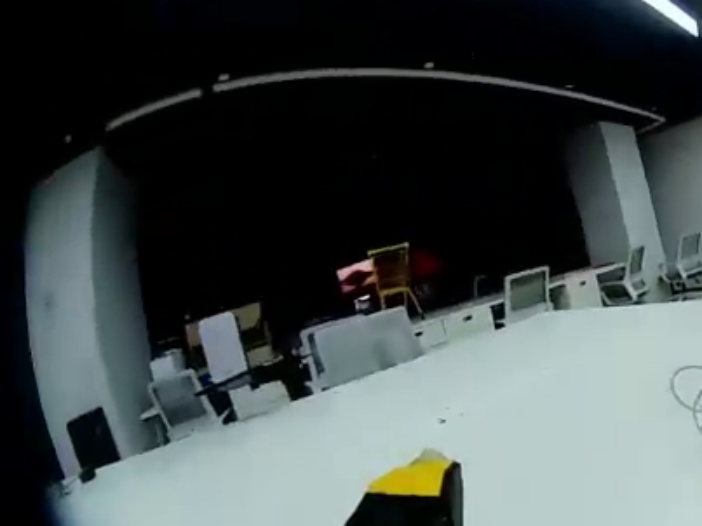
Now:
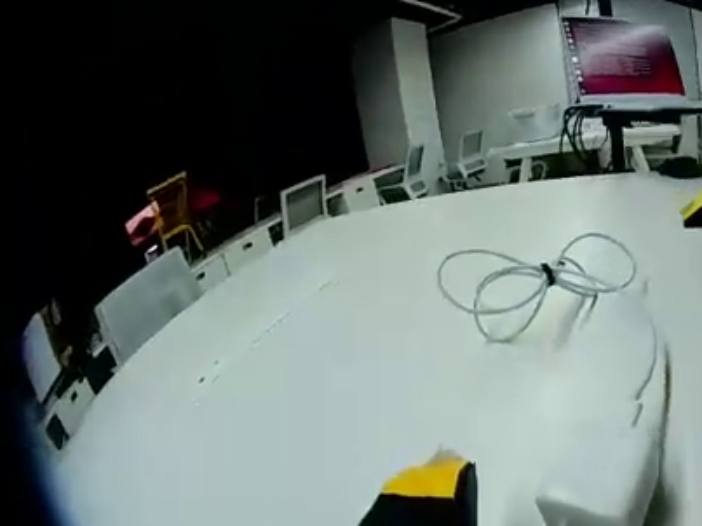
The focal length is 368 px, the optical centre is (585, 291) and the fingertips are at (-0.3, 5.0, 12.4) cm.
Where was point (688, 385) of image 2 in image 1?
out of view
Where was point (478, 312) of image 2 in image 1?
[696, 411]
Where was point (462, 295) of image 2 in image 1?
[686, 397]
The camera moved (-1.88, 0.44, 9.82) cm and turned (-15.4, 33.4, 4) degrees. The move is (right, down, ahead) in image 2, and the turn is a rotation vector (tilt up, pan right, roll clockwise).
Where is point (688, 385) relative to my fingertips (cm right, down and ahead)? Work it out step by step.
Match in image 1: out of view, so can't triangulate
Estimated depth ~ 19.1 cm
Right of the camera ~ 5.7 cm
Down from the camera ~ 5.1 cm
Offset = (right, down, depth) - fingertips = (5.7, 5.1, 19.1) - (-0.3, 5.0, 12.4) = (6.0, 0.1, 6.7) cm
Would the fingertips close on that exact spot? no
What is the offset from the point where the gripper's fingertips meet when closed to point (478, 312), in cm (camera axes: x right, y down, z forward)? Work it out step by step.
Match in image 1: (696, 411)
Lens distortion: small
Without the rotation = (696, 411) rotated by (15.4, -33.4, -4) degrees = (478, 305)
Shift in y = 305 - 312 = -7 px, too small to triangulate
Estimated depth ~ 27.7 cm
Right of the camera ~ -8.3 cm
Down from the camera ~ 1.6 cm
Offset = (right, down, depth) - fingertips = (-8.3, 1.6, 27.7) - (-0.3, 5.0, 12.4) = (-8.0, -3.4, 15.3) cm
Would the fingertips close on that exact spot? no
